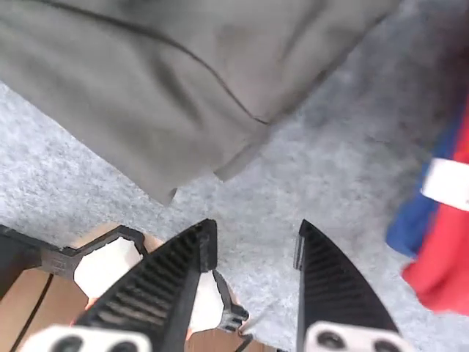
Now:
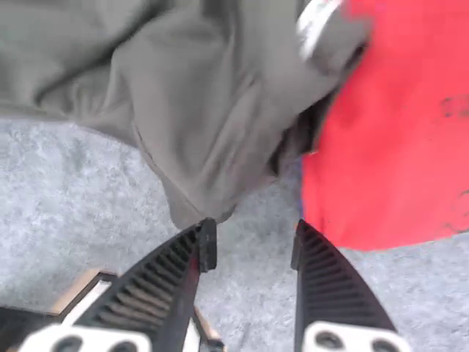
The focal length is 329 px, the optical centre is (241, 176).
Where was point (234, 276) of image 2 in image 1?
[276, 267]
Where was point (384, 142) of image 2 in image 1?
out of view
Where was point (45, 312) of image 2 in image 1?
[63, 246]
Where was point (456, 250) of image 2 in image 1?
out of view
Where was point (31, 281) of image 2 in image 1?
[45, 217]
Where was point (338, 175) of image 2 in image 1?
out of view
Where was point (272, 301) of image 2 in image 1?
hidden
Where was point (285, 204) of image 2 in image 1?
[372, 215]
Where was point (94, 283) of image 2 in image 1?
[115, 235]
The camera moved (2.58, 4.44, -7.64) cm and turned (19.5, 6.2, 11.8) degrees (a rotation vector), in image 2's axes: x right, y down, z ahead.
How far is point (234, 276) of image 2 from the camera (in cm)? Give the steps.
Match in image 1: (276, 267)
Lens distortion: small
With the camera's turn undone = (276, 267) rotated by (-19.5, -6.2, -11.8) degrees = (277, 396)
Shift in y = 396 - 276 = 120 px
Pixels from centre = 396 - 176 = 220 px
Depth = (focal length × move down - pixels from centre × move ahead) / shift = (329 × 4.44 - 220 × (-7.64)) / 120 = (1460.76 - (-1680.8)) / 120 = 3141.56 / 120 = 26.2 cm
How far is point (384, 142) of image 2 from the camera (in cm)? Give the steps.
Match in image 1: out of view, so can't triangulate
Depth ≈ 17.7 cm
